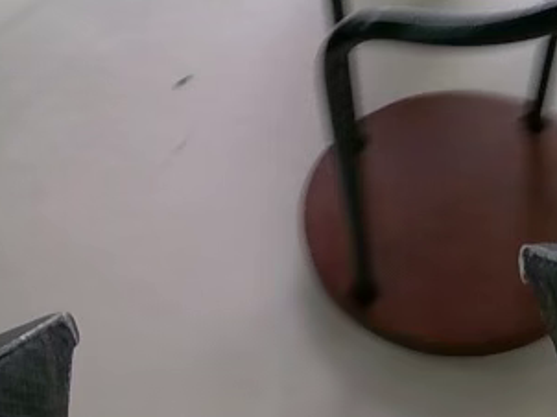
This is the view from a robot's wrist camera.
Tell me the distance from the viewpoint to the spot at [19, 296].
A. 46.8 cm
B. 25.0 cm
B
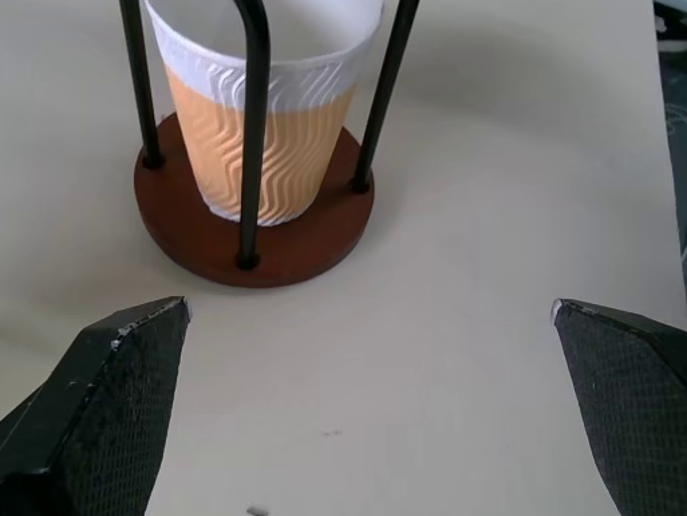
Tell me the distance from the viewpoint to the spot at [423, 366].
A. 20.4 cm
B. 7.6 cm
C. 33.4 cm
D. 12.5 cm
A
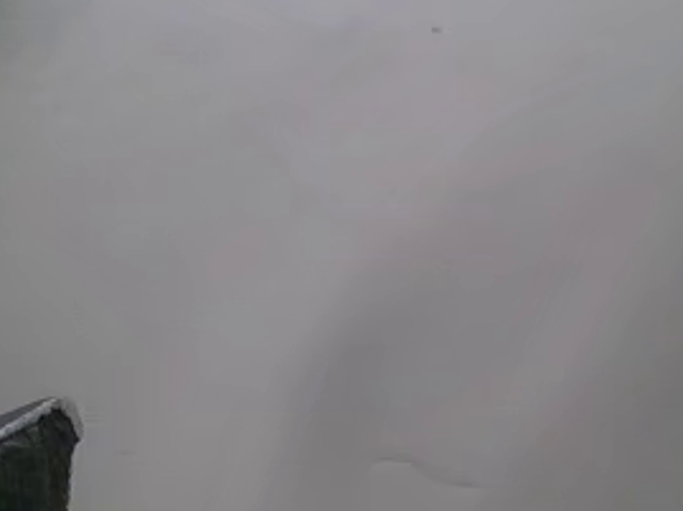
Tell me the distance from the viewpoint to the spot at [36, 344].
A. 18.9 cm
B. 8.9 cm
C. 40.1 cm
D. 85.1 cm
A
